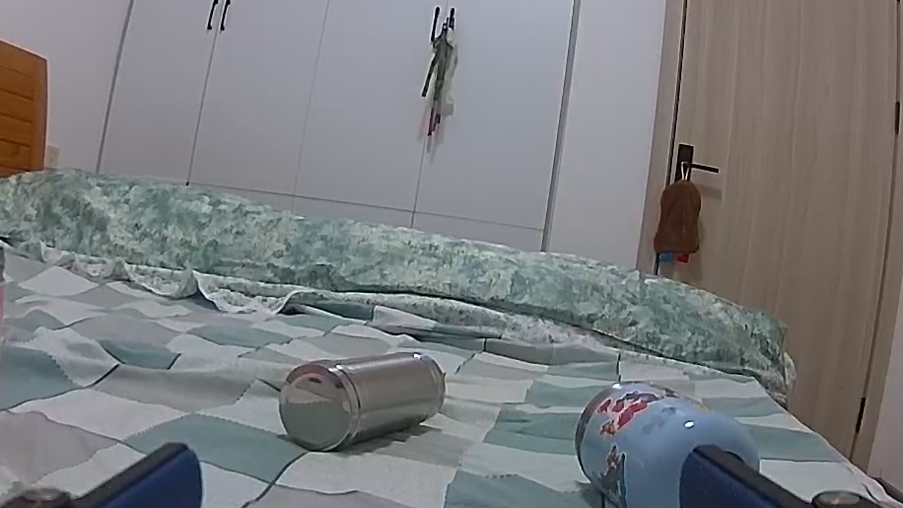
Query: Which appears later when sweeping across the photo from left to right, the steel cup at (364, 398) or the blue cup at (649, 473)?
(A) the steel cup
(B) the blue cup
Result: (B) the blue cup
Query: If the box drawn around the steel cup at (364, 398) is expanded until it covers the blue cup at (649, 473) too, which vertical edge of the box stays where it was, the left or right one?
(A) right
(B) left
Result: (B) left
